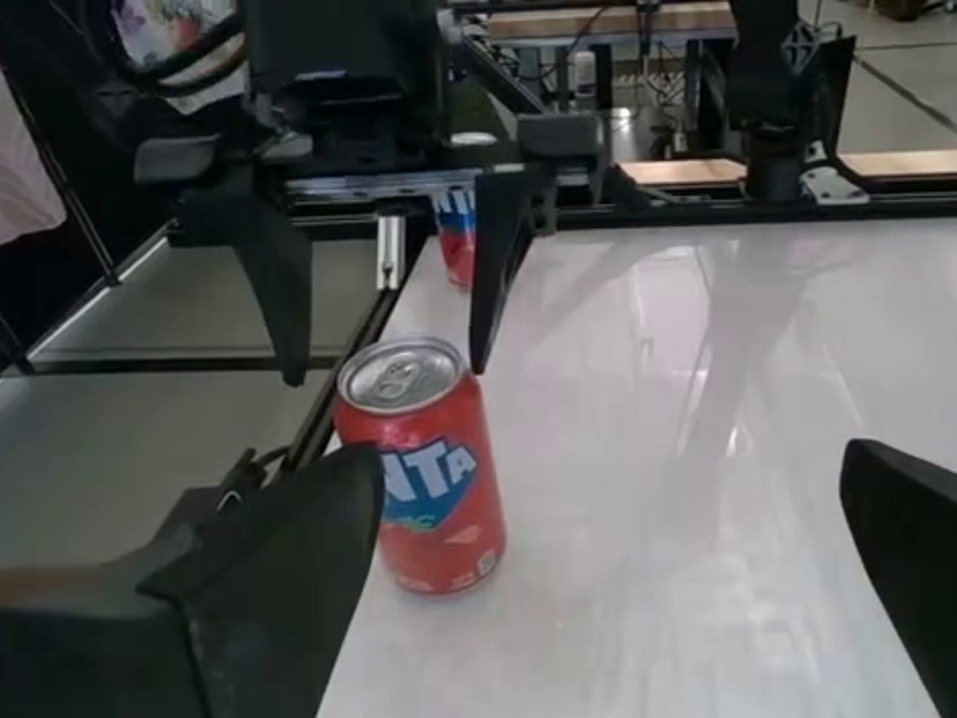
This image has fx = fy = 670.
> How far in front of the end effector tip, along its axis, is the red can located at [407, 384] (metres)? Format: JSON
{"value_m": 0.162}
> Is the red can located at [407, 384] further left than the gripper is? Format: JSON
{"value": true}
